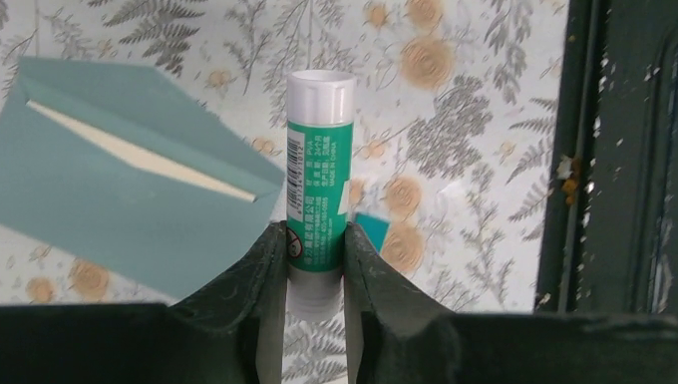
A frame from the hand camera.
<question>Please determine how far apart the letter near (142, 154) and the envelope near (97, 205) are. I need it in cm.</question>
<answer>5.3 cm</answer>
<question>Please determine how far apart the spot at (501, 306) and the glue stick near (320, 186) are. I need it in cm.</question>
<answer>27.5 cm</answer>
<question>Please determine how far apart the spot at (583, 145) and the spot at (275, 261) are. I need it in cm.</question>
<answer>33.0 cm</answer>
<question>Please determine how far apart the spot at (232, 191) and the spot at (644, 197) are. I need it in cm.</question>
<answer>32.6 cm</answer>
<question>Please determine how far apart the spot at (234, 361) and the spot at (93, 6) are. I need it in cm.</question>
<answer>35.7 cm</answer>
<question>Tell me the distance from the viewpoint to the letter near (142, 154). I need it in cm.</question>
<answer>32.1 cm</answer>
